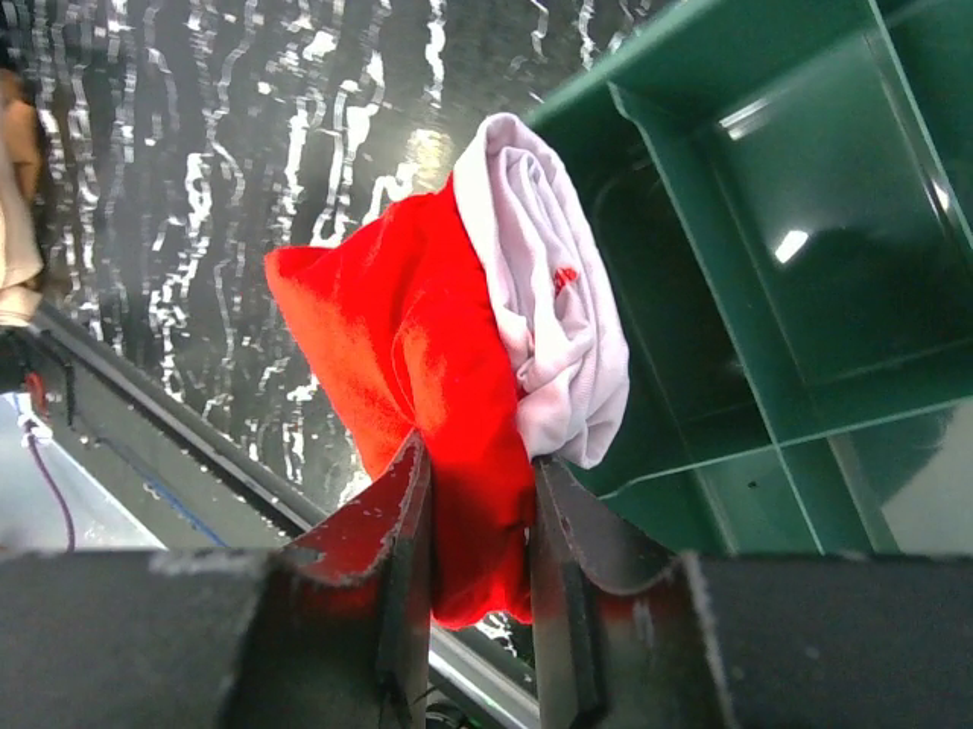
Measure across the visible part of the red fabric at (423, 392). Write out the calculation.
Real span ≈ 9.7 cm
Edge pixels: (359, 230), (511, 613)
Apparent span = sqrt((511 - 359)^2 + (613 - 230)^2) = 412 px
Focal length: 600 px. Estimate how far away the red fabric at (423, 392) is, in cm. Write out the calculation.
Depth = focal length * real span / apparent span = 600 * 9.7 / 412 = 14.1 cm
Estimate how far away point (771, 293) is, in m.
0.224
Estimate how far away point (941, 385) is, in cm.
17.1
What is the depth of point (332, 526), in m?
0.087
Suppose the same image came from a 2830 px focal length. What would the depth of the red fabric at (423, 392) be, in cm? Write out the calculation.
Depth = focal length * real span / apparent span = 2830 * 9.7 / 412 = 66.6 cm
